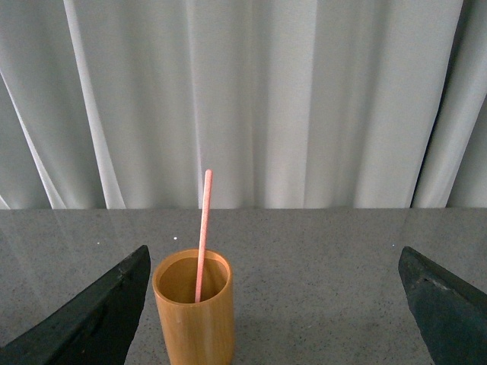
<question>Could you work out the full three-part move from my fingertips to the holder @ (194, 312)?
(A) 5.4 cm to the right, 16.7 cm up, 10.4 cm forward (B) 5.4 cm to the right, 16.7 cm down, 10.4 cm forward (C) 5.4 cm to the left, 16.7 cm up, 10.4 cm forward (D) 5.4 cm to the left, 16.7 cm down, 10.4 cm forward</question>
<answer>D</answer>
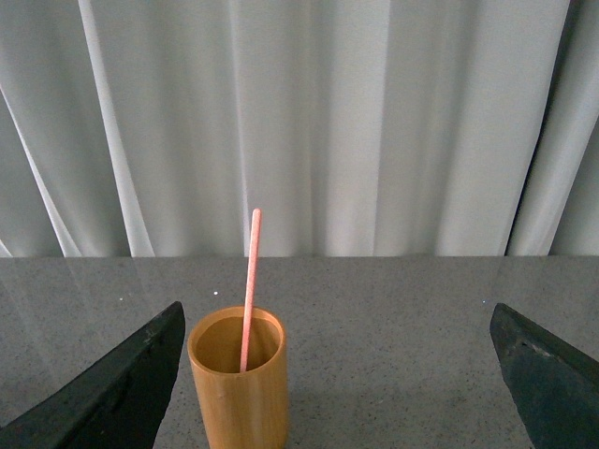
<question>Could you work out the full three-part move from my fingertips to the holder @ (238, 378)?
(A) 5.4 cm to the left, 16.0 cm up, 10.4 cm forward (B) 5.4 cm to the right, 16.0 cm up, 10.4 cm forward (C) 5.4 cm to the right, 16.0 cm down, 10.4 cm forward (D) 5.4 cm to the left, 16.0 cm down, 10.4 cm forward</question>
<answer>D</answer>
